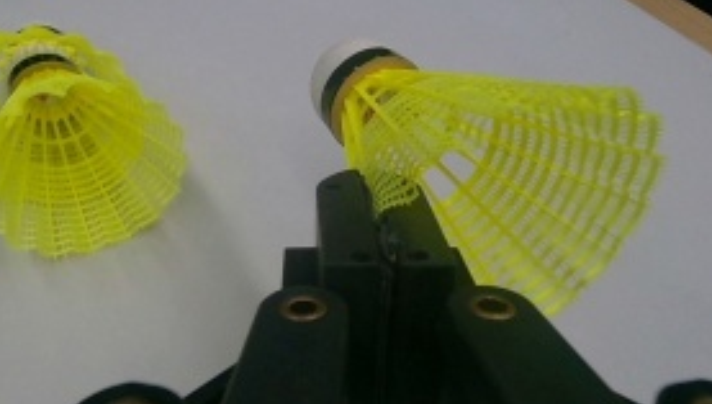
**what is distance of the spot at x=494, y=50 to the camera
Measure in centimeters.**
About 31.5 cm

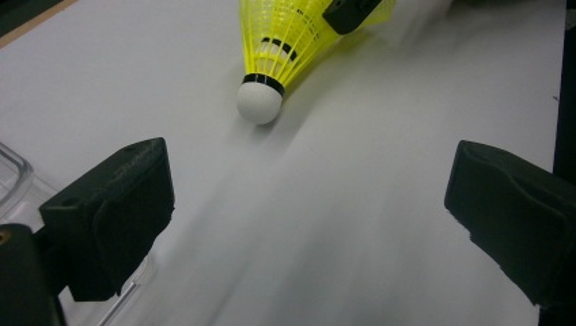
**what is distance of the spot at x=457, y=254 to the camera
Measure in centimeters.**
About 12.8 cm

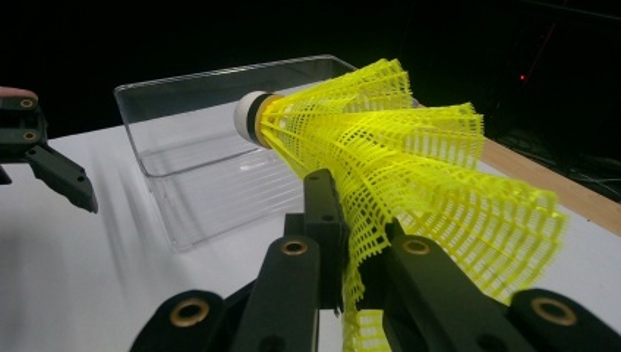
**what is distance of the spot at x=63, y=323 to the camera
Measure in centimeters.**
About 20.4 cm

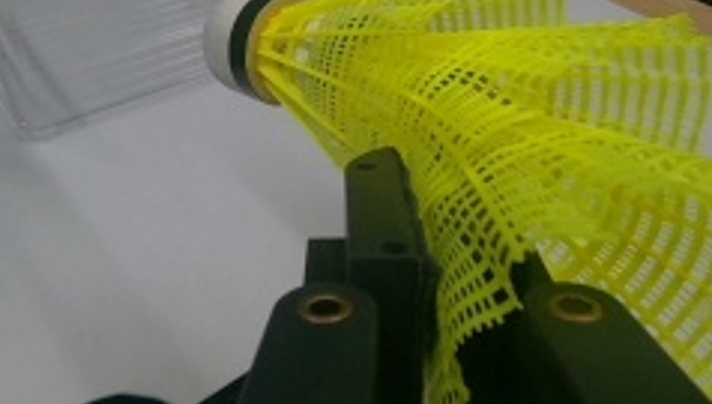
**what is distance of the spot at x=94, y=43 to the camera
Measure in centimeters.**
About 27.7 cm

